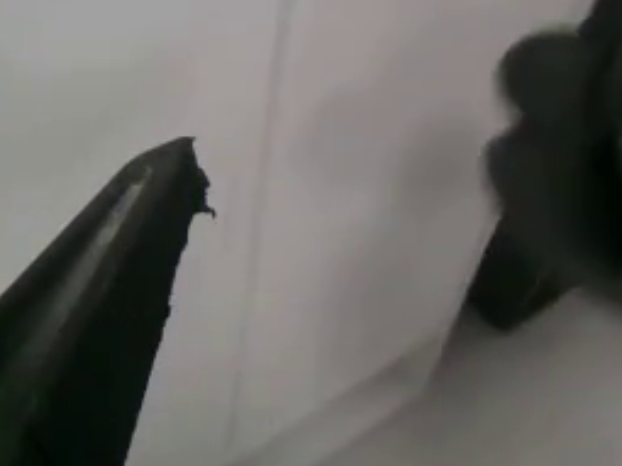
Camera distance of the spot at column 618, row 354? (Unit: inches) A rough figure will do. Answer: 37
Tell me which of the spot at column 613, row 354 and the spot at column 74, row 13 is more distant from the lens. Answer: spot at column 613, row 354
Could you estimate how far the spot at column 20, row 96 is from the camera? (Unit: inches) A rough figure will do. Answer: 9
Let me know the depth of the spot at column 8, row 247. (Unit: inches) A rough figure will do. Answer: 10
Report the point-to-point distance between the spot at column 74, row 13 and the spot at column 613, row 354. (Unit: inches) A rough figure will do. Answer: 34
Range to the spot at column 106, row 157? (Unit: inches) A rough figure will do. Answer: 11
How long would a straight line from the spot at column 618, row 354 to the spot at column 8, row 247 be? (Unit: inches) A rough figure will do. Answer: 33
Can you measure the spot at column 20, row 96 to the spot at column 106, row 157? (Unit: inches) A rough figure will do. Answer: 2
